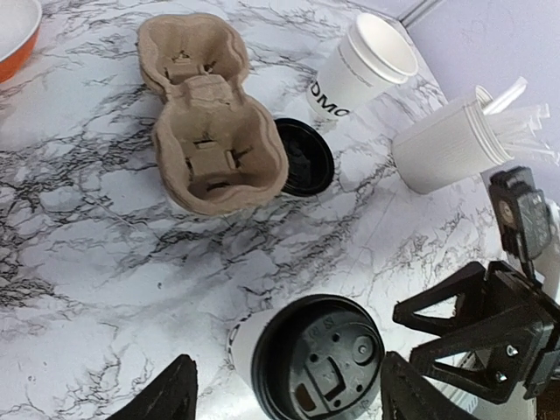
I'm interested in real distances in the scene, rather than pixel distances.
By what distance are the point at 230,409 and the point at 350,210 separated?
0.25m

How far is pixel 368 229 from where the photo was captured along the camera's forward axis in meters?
0.35

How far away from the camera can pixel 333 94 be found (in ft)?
1.05

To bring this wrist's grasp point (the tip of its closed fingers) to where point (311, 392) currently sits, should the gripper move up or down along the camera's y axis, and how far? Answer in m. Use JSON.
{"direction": "down", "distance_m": 0.039}

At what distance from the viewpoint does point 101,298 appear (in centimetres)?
20.1

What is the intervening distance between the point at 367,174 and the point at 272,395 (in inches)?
11.84

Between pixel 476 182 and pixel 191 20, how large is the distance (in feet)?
1.94

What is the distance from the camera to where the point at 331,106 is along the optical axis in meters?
0.34

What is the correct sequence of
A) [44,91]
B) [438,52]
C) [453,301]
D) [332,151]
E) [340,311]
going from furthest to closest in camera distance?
[438,52] > [453,301] > [332,151] > [44,91] > [340,311]

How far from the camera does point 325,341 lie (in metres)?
0.15

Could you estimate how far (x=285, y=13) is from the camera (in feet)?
1.30

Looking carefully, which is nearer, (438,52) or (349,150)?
(349,150)

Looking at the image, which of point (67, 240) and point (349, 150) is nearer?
point (67, 240)

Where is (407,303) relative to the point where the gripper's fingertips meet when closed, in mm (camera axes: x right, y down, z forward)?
(87, 9, 101)

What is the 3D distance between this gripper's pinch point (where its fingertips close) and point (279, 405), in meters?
0.06

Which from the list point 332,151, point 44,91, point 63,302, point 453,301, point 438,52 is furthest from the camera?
point 438,52

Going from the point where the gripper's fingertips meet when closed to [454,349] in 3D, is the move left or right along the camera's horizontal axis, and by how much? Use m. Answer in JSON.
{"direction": "right", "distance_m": 0.095}

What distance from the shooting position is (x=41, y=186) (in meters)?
0.20

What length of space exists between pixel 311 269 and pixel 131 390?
206 mm

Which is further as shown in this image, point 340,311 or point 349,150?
point 349,150

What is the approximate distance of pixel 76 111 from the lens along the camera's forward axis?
0.22 m

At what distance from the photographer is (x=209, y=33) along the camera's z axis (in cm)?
26.6

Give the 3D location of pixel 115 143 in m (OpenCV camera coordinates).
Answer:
(-0.157, -0.066, 0.236)

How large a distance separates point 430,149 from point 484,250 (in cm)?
28.1

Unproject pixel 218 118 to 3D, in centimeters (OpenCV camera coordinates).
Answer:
(-5.9, -8.6, 24.9)

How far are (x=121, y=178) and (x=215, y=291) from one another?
13.0 centimetres

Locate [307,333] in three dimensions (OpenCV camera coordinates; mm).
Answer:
(12, 61, 145)
